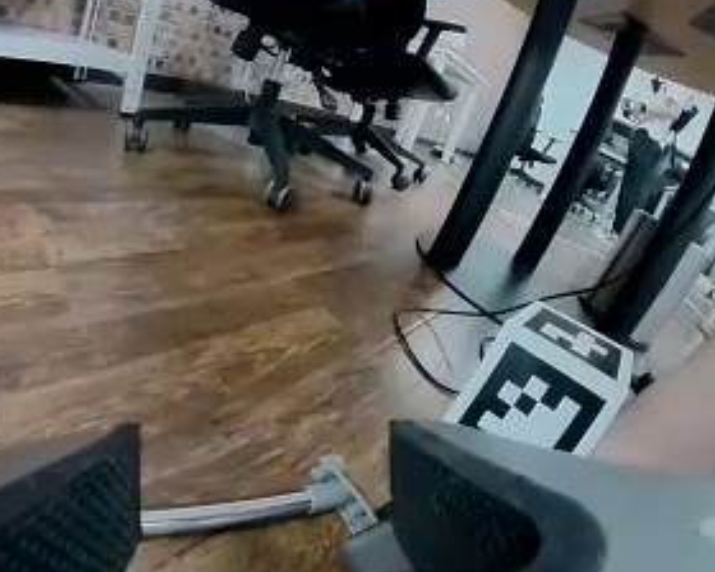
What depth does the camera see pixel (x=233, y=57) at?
177.4 centimeters.
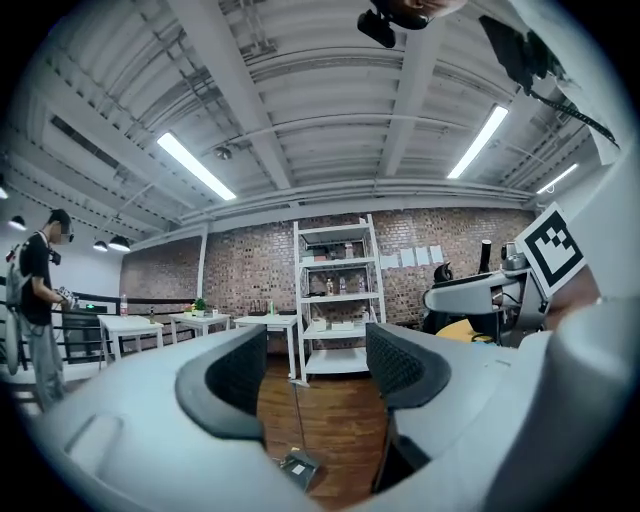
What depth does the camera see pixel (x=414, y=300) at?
211.2 centimeters.
